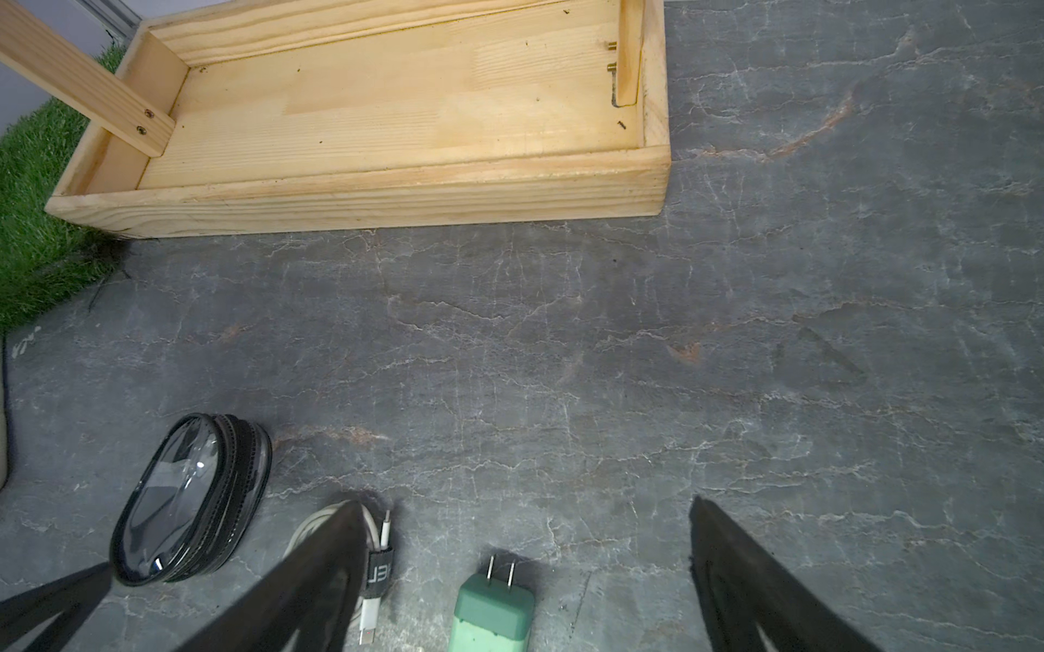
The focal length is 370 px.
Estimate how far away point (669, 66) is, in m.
0.314
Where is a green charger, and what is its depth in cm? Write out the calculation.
Pixel: (491, 615)
Edges: (456, 602), (533, 615)
Apparent span = sqrt((533 - 456)**2 + (615 - 602)**2) = 78 px
Real span ~ 4.3 cm
Distance from the camera = focal length * real span / apparent span = 370 * 4.3 / 78 = 20.4 cm
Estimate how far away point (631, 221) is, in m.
0.280
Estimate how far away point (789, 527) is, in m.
0.207
